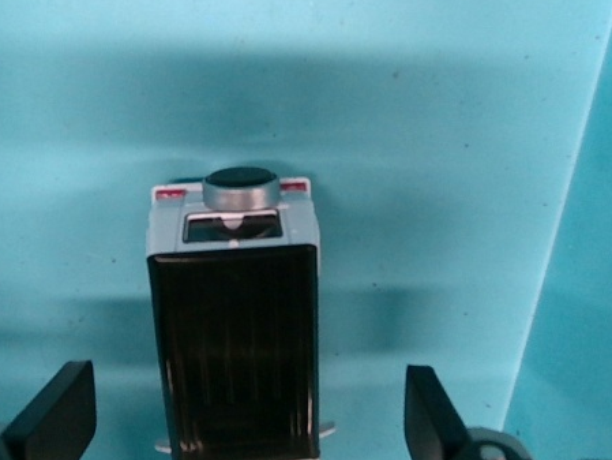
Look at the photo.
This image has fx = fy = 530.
side shift to align with the white jeep toy at (237, 333) = Left: 0.3 centimeters
fingertip plane to the turquoise bin at (259, 34) = 1.3 centimeters
Image vertical correction to aim the jaws at the white jeep toy at (237, 333) = Up
the white jeep toy at (237, 333) depth estimate = 14.0 centimeters
claw alignment to the turquoise bin at (259, 34) = Right: 0.2 centimeters; up: 10.6 centimeters
